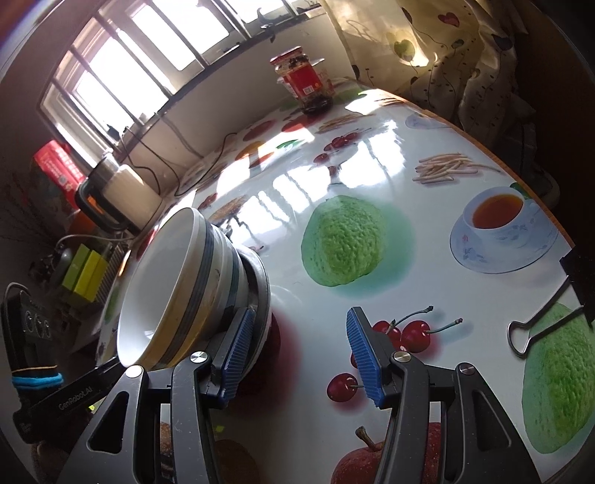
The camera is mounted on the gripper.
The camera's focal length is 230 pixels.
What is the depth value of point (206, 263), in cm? 9.6 cm
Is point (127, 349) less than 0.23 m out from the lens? Yes
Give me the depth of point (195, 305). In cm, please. 8.7 cm
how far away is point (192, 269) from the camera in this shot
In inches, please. 3.5 in
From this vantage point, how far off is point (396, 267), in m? 0.142 m
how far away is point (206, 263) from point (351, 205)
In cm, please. 13.9 cm
